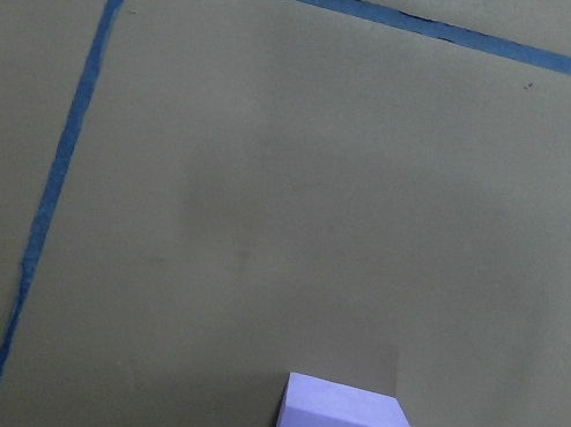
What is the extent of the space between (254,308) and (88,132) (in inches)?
5.45

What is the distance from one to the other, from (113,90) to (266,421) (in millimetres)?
206

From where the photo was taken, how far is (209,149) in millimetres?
305

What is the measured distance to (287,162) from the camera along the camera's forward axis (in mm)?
303

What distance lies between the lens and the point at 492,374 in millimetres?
291

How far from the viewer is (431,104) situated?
11.81 inches

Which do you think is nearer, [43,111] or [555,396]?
[555,396]

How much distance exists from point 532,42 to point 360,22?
0.099 meters

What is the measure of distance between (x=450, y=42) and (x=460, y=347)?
0.173 metres

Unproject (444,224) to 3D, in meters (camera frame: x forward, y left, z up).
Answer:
(0.296, -0.089, -0.006)

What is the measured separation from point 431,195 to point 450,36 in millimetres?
92

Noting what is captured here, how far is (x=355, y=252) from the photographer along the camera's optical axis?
0.978 feet

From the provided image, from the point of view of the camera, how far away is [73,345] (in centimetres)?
30.3

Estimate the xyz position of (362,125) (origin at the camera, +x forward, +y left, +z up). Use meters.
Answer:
(0.302, -0.044, 0.050)

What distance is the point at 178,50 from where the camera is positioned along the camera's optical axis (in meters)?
0.309

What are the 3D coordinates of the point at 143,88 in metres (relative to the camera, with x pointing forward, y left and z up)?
(0.309, 0.081, 0.072)

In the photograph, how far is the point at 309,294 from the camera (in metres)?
0.298

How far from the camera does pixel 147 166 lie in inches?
12.07

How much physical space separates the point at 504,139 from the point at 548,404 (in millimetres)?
149
